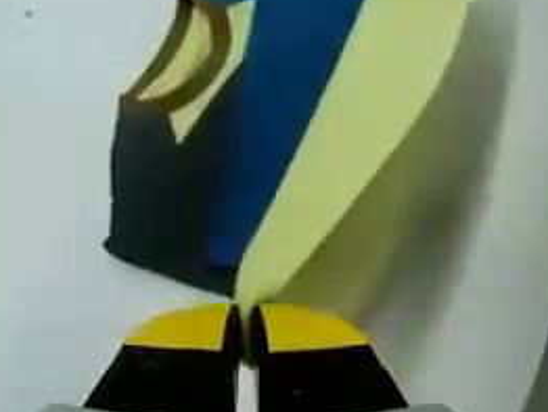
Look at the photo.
Q1. please estimate depth for the spot at x=11, y=325
A1. 33.6cm.

Q2. Is distance camera to the spot at x=28, y=352 smaller than 71cm?
A2. Yes.

Q3. is the spot at x=450, y=262 closer than 65cm to the camera
A3. Yes.

